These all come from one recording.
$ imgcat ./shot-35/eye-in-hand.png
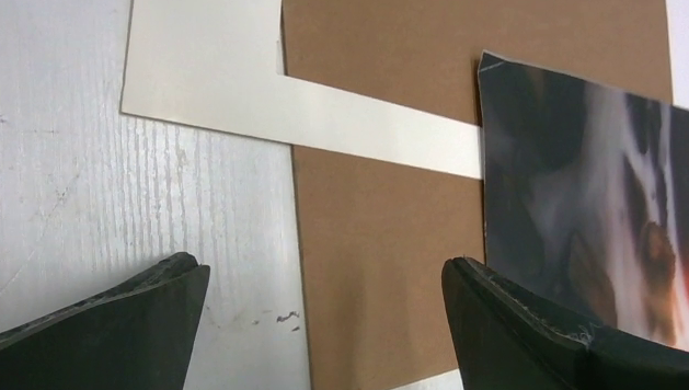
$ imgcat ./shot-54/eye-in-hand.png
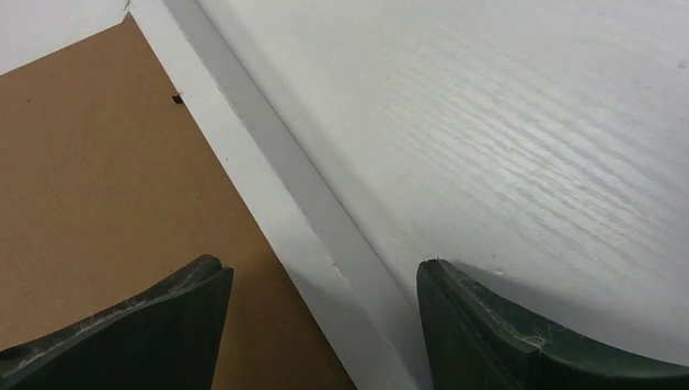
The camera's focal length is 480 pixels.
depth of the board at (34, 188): 184 mm
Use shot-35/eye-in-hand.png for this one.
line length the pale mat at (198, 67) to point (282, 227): 62 mm
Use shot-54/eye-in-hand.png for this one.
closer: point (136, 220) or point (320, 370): Point (320, 370)
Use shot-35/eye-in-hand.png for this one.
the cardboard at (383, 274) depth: 191 mm
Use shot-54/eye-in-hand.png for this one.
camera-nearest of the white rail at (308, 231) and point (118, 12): The white rail at (308, 231)
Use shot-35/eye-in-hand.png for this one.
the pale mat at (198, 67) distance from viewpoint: 160 mm
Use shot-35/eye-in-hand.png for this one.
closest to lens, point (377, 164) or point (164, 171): Point (164, 171)
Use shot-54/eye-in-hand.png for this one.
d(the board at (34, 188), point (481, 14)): 176 mm
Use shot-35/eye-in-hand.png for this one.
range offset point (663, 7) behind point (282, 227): 189 mm
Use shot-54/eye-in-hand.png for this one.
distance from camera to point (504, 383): 79 mm
